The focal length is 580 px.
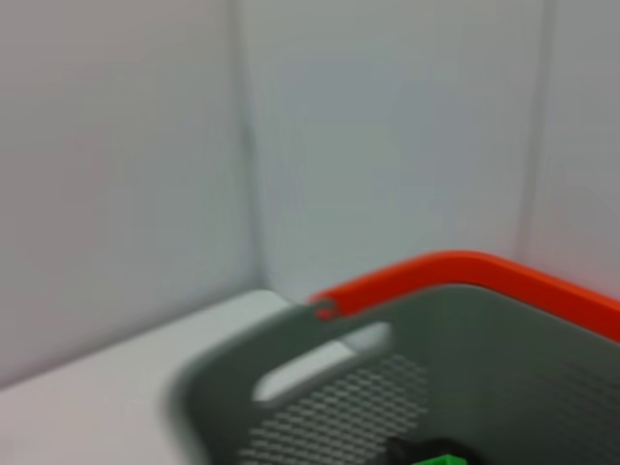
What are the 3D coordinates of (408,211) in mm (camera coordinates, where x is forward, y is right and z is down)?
(517, 81, -20)

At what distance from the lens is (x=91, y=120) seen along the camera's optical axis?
2.083 ft

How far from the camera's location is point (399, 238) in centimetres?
53.8

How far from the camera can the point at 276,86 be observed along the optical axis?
62.7 cm

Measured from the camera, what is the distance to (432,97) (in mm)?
457

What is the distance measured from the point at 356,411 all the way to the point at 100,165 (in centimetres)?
40.1

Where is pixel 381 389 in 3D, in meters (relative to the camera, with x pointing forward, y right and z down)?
(0.455, 0.050, 0.120)

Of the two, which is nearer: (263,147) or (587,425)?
(587,425)

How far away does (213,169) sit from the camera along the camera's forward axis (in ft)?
2.370

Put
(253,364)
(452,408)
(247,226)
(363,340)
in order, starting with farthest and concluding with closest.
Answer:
(247,226)
(363,340)
(452,408)
(253,364)

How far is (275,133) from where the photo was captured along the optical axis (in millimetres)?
657

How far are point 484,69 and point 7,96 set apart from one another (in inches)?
18.17

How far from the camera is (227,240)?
76.7 cm

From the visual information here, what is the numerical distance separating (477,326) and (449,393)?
7.0 centimetres

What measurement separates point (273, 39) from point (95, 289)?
0.357 m

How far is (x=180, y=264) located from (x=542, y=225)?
47.3 cm

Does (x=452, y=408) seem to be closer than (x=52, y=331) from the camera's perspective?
Yes

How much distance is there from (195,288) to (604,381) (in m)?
0.520

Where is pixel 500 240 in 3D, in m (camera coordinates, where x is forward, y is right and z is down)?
(0.441, 0.138, 0.005)

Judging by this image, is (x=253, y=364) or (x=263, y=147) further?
(x=263, y=147)

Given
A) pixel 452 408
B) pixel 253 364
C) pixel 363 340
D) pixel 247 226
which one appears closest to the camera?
pixel 253 364

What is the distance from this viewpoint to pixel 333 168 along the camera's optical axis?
23.18 inches

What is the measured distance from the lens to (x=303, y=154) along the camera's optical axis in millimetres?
625
